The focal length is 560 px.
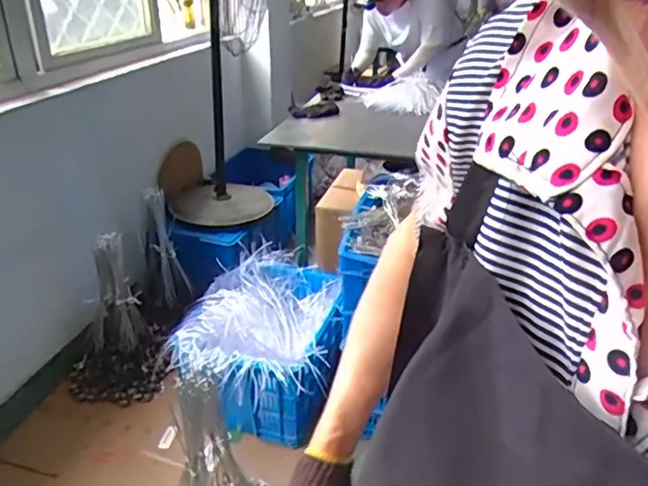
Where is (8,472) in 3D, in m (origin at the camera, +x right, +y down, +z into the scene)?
(-0.896, 0.653, 1.602)

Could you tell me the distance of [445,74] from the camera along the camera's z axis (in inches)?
86.21

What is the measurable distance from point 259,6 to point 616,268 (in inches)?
69.67

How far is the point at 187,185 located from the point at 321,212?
71.5 cm

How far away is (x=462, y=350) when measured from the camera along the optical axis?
0.823ft

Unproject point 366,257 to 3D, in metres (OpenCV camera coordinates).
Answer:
(0.103, 0.035, 1.366)

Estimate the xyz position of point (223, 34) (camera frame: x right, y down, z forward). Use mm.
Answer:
(-320, -662, 1792)

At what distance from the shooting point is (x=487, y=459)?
0.243m

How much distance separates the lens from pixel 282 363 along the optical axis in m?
1.526

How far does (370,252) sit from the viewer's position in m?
1.377

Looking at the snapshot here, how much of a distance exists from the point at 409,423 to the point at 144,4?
178.1 centimetres

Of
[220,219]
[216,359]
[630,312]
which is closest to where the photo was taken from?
[630,312]

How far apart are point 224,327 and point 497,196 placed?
1453 millimetres

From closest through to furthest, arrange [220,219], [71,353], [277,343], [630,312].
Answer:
[630,312], [277,343], [71,353], [220,219]

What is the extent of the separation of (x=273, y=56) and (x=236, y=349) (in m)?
1.606

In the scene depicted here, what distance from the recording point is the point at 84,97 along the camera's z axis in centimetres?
182.0

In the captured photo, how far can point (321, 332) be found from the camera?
5.410ft

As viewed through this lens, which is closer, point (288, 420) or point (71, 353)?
point (288, 420)

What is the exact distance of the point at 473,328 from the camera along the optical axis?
24.4cm

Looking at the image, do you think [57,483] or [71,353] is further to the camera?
[71,353]

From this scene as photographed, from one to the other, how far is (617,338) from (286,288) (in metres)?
1.755

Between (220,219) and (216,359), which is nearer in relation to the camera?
(216,359)

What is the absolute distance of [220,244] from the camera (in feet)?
6.737
